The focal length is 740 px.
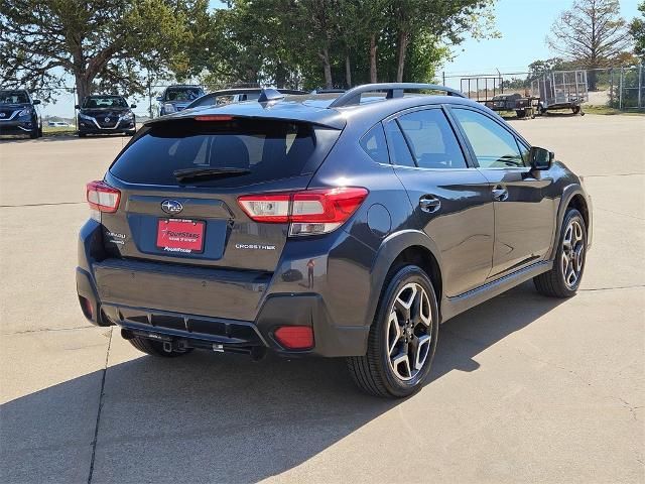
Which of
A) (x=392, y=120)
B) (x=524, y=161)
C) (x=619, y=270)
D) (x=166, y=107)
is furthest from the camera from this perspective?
(x=166, y=107)

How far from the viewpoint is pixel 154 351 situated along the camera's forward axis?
4.86 m

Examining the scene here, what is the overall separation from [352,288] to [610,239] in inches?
219

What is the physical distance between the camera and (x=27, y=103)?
28.5 m

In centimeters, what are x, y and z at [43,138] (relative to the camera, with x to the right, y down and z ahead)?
(-1095, -406, 2895)

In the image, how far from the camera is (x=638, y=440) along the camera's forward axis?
3605 millimetres

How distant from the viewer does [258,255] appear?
359cm

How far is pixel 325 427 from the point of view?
3799mm

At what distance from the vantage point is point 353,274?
3629 millimetres

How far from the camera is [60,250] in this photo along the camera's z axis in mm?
8047

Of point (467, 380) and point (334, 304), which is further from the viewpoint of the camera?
point (467, 380)

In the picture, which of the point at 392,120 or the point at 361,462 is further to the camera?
the point at 392,120

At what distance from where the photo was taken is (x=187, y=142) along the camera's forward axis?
4.08m

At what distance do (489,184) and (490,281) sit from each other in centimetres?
66

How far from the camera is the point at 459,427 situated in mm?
3764

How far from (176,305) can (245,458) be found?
847 millimetres

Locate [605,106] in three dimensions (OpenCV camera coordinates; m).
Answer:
(16.05, -7.70, 41.84)

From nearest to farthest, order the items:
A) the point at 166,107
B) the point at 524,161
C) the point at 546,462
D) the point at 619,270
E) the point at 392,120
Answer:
the point at 546,462 < the point at 392,120 < the point at 524,161 < the point at 619,270 < the point at 166,107

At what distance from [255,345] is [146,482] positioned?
0.81m

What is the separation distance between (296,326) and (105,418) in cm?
125

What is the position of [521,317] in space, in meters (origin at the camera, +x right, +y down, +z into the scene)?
(1.52, 0.57, 5.63)

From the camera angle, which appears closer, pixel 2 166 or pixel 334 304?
pixel 334 304

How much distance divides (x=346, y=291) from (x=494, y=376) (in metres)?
1.36
